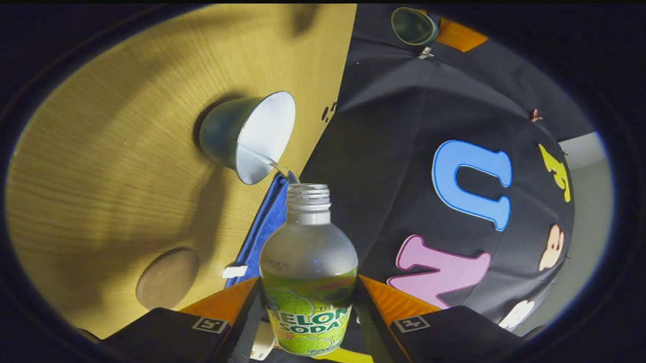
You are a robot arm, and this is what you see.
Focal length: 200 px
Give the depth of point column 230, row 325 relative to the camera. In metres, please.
0.056

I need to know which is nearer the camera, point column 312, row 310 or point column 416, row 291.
point column 312, row 310

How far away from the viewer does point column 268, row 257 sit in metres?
0.102

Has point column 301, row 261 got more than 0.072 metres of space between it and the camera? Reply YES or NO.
YES.

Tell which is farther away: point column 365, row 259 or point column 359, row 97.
point column 359, row 97

